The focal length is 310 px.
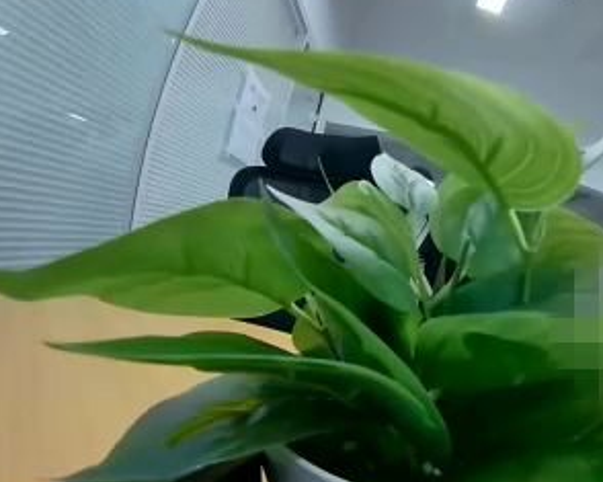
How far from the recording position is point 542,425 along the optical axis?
5.9cm

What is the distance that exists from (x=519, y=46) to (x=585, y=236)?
367.0cm

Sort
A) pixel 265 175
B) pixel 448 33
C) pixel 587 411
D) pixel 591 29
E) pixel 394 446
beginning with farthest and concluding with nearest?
pixel 448 33 > pixel 591 29 > pixel 265 175 > pixel 394 446 > pixel 587 411

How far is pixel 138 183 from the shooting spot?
1.172 metres

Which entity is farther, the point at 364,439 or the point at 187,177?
the point at 187,177

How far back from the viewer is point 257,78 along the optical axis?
1.858 m

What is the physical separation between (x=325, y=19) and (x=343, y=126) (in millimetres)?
1130

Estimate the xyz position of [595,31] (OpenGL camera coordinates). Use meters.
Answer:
(2.474, 2.183, -1.833)

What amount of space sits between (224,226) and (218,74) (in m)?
1.634

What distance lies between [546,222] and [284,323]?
787 millimetres

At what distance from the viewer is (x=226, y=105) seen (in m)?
1.633

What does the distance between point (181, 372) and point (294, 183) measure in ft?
2.382

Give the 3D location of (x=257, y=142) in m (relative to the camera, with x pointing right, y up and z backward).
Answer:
(-0.293, 0.624, -2.063)

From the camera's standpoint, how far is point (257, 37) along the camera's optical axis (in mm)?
1723

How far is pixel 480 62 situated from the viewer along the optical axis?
2.776m

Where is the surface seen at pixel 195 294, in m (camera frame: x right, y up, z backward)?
(-0.038, -0.018, -0.113)

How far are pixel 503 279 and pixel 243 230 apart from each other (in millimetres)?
91

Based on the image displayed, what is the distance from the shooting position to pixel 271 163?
993 millimetres

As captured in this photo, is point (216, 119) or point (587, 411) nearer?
point (587, 411)

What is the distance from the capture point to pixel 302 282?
0.106 meters

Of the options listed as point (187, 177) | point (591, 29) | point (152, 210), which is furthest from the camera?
point (591, 29)

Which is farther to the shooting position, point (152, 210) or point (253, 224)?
point (152, 210)

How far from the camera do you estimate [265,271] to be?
110 millimetres
